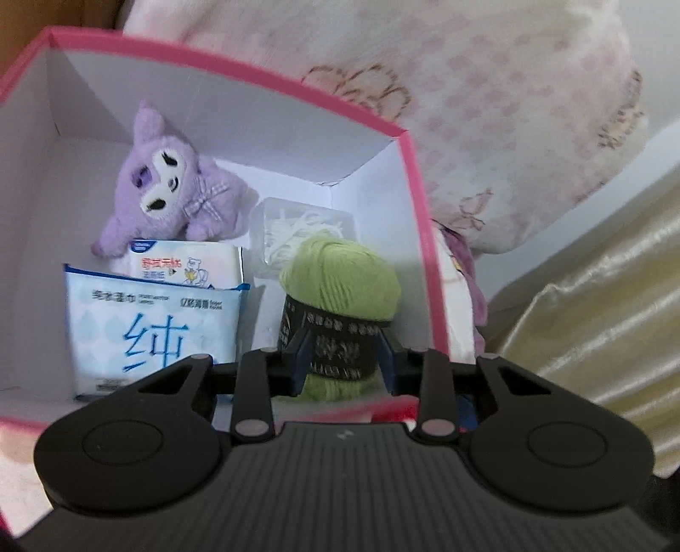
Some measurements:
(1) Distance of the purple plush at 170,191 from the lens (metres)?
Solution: Roughly 0.182 m.
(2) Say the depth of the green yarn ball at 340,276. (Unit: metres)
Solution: Roughly 0.188 m.
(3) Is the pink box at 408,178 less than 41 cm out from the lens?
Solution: Yes.
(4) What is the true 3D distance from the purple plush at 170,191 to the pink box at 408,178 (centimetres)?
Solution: Roughly 17.3 cm.
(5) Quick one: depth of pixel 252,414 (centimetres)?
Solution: Roughly 6.7 cm.
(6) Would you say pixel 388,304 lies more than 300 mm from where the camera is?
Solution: No.
